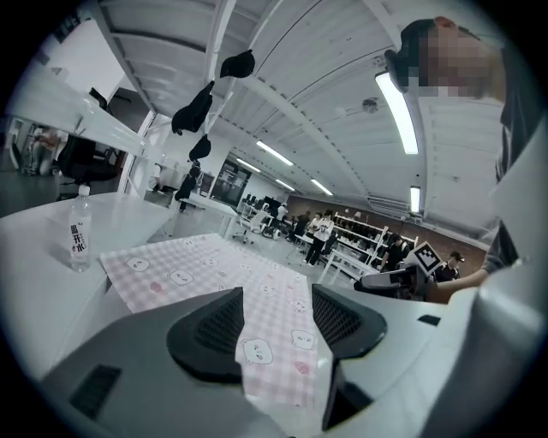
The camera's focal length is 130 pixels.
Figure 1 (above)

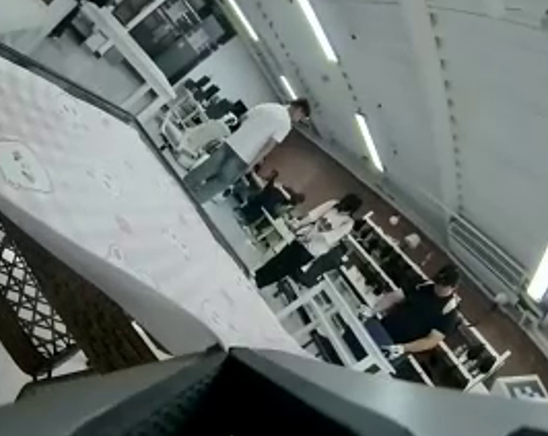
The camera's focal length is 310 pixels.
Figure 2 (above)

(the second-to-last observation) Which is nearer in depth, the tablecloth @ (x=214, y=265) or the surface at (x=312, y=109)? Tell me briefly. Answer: That would be the tablecloth @ (x=214, y=265).
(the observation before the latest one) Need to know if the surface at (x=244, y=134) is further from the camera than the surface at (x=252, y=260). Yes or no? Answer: Yes
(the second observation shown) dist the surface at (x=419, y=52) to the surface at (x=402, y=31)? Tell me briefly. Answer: About 0.21 m.
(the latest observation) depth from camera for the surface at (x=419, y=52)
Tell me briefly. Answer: Its depth is about 2.14 m.
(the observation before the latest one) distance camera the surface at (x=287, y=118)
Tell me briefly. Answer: The camera is 2.23 m from the surface at (x=287, y=118).
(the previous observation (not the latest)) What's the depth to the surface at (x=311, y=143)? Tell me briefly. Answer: The camera is 2.70 m from the surface at (x=311, y=143).
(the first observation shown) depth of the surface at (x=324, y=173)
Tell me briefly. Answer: Roughly 3.79 m.
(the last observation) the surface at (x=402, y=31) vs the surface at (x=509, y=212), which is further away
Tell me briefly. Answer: The surface at (x=509, y=212) is farther.
